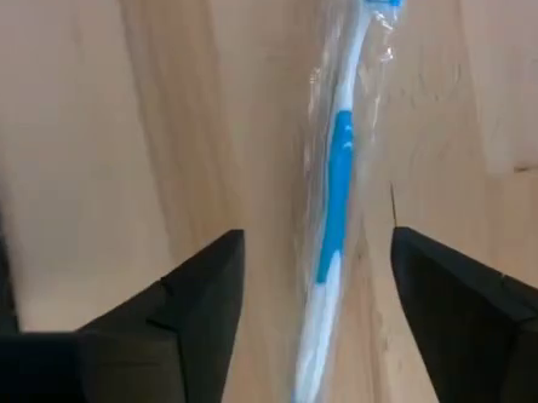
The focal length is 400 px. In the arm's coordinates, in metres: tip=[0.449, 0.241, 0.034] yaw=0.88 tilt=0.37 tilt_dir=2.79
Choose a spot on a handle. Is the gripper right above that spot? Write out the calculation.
Handle: pixel (341, 153)
Spot straight below the gripper: (330, 230)
Gap right in the image: about 0.004 m
Gap up in the image: about 0.028 m
Image right, in the arm's axes = (cos(yaw), sin(yaw)) = (cos(0.88), sin(0.88)) = (0.637, 0.771)
Image up, in the arm's axes = (-sin(yaw), cos(yaw)) = (-0.771, 0.637)
Move = gap right * image right + gap up * image up = 0.004 * (0.637, 0.771) + 0.028 * (-0.771, 0.637) = (-0.019, 0.021) m
Target = tip + move = (0.449, 0.241) + (-0.019, 0.021) = (0.430, 0.262) m
Distance to move = sqrt((-0.019)^2 + 0.021^2) = 0.028 m
Lined up (within 0.02 m)? 0.028 >= 0.02, so no
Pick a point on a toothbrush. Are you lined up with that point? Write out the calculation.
Toothbrush: pixel (310, 372)
Spot straight below the gripper: (330, 230)
Gap right in the image: about -0.007 m
Gap up in the image: about -0.055 m
Image right, in the arm's axes = (cos(yaw), sin(yaw)) = (cos(0.88), sin(0.88)) = (0.637, 0.771)
Image up, in the arm's axes = (-sin(yaw), cos(yaw)) = (-0.771, 0.637)
Move = gap right * image right + gap up * image up = -0.007 * (0.637, 0.771) + (-0.055) * (-0.771, 0.637) = (0.038, -0.040) m
Target = tip + move = (0.449, 0.241) + (0.038, -0.040) = (0.487, 0.201) m
Distance to move = sqrt(0.038^2 + (-0.040)^2) = 0.055 m
Lined up (within 0.02 m)? 0.055 >= 0.02, so no
